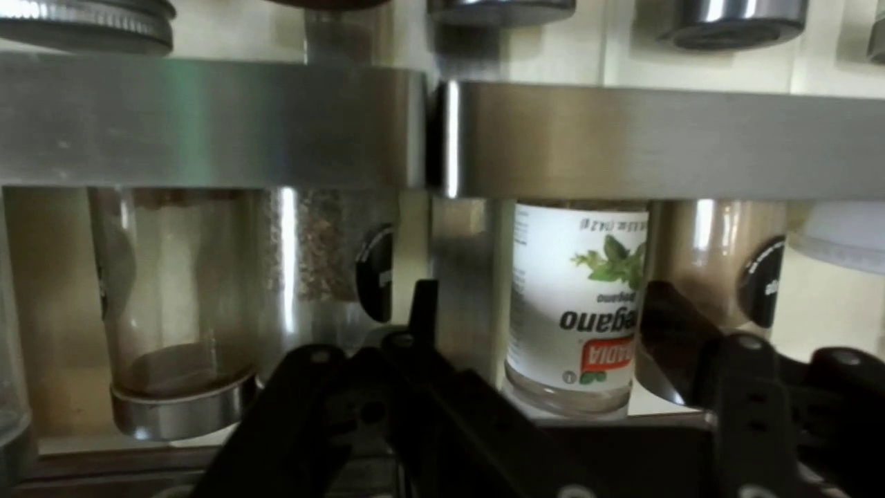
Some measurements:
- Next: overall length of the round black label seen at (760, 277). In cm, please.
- approximately 2.7 centimeters
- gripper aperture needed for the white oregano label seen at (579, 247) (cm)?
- approximately 4.1 centimeters
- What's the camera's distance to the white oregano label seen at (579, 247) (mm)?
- approximately 155 millimeters
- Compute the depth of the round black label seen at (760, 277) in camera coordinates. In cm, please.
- approximately 16.8 centimeters
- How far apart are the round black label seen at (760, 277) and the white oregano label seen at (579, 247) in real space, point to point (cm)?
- approximately 6.6 centimeters
